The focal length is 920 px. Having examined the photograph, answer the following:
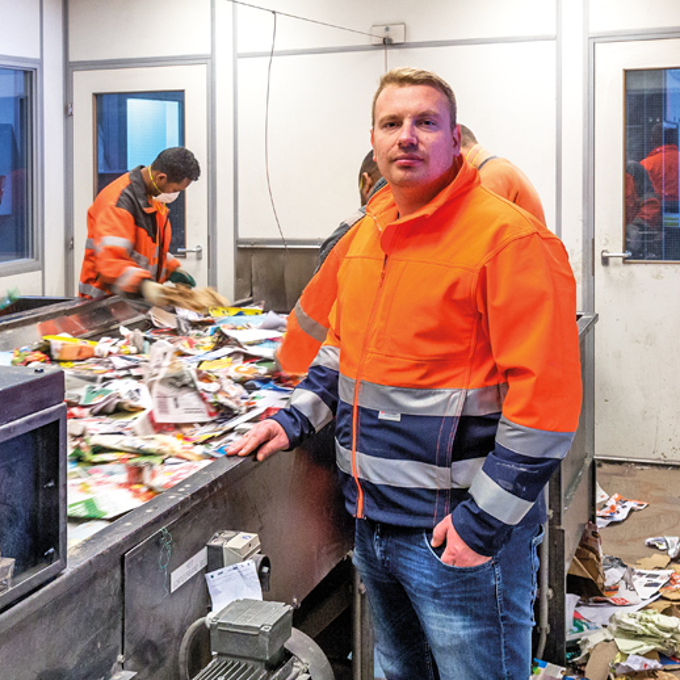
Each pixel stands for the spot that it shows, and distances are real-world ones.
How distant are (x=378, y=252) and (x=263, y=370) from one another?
114 cm

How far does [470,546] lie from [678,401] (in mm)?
3794

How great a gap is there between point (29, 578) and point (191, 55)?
4.94 meters

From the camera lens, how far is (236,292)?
574cm

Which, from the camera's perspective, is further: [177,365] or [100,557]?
[177,365]

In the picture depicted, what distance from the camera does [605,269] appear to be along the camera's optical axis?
5086 millimetres

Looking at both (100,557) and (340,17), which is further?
(340,17)

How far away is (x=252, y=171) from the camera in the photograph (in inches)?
222

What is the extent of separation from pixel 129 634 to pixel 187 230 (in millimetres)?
4515

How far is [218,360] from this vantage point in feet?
9.85

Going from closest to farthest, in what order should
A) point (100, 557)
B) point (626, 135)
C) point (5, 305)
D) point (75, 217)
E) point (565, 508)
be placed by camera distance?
1. point (100, 557)
2. point (565, 508)
3. point (5, 305)
4. point (626, 135)
5. point (75, 217)

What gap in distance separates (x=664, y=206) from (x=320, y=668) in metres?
4.07

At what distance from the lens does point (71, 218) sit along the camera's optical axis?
6004mm

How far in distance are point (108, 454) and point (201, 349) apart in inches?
47.4

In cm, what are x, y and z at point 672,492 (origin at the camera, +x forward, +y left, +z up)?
(469, -169, -78)

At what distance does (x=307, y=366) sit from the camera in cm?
234

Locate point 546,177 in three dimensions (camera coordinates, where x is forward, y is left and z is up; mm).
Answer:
(5117, -1144, 897)

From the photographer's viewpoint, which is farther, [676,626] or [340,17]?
[340,17]

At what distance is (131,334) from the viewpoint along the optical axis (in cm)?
335

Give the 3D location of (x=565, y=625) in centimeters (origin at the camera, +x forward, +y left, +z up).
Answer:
(310, -76, -96)

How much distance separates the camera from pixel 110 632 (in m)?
1.43

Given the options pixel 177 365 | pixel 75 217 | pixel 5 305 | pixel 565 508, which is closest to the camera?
pixel 177 365

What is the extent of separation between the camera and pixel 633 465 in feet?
17.0
